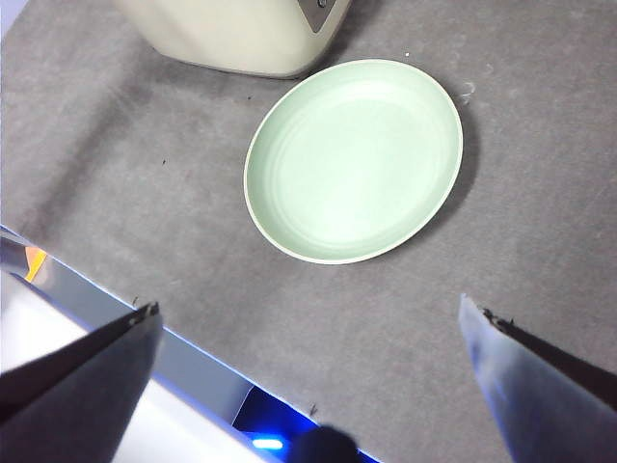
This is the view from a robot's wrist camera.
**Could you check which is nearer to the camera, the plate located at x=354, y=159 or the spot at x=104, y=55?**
The nearer one is the plate located at x=354, y=159.

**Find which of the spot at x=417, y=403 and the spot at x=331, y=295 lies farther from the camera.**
That's the spot at x=331, y=295.

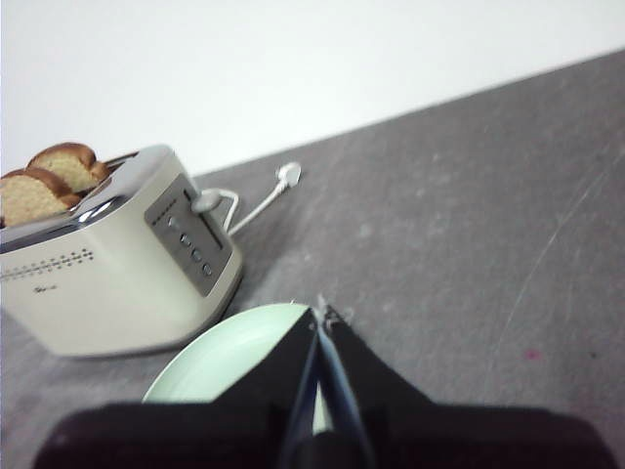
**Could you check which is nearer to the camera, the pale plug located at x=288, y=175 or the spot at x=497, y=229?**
The nearer one is the spot at x=497, y=229.

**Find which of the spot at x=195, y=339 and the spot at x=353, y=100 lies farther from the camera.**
That's the spot at x=353, y=100.

